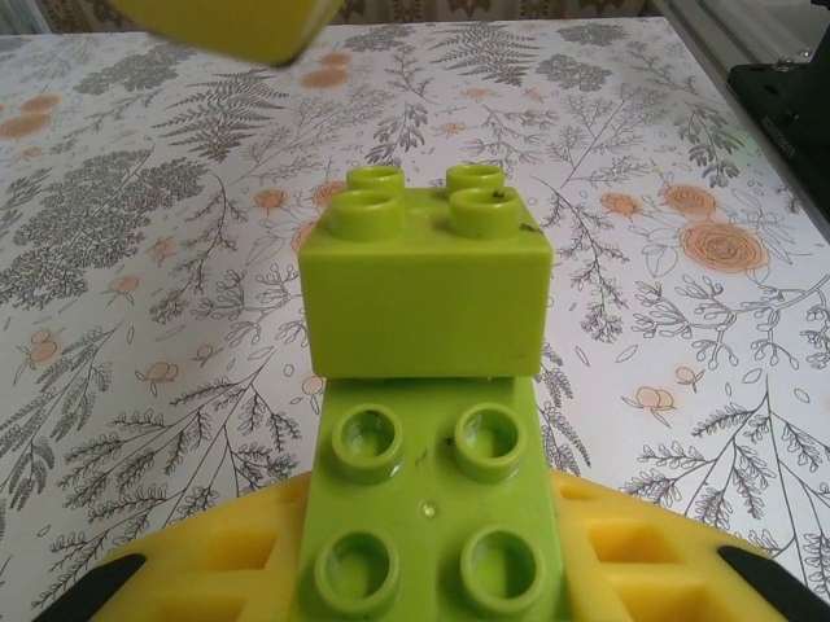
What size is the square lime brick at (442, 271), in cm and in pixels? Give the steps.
True size ≈ 3.1 cm
Endpoints: (301, 273), (549, 270)
Apparent size = sqrt((549 - 301)^2 + (273 - 270)^2) = 248 px
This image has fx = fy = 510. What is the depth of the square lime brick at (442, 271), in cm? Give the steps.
Depth = focal length * true size / apparent size = 510 * 3.1 / 248 = 6.4 cm
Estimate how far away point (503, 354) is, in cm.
6.9
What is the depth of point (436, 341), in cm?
6.8
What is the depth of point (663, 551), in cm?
6.8
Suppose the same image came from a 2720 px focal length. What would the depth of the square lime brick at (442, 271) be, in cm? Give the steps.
Depth = focal length * true size / apparent size = 2720 * 3.1 / 248 = 34.0 cm
